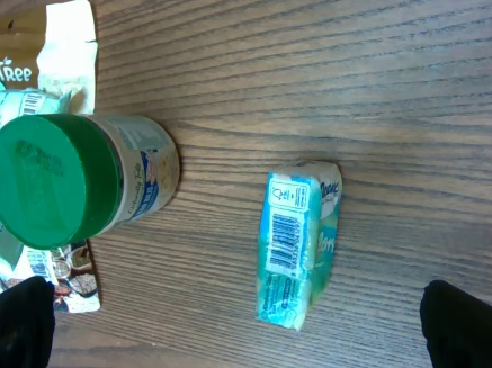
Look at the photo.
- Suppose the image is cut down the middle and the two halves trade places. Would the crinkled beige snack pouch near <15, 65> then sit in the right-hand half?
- Yes
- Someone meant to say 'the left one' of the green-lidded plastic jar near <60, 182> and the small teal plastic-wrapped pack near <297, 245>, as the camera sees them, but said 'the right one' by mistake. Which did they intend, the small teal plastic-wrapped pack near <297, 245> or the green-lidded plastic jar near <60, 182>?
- The green-lidded plastic jar
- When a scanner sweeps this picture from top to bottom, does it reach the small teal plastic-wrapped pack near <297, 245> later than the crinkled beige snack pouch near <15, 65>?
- Yes
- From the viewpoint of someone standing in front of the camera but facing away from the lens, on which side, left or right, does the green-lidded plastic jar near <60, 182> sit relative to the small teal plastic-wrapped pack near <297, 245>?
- Left
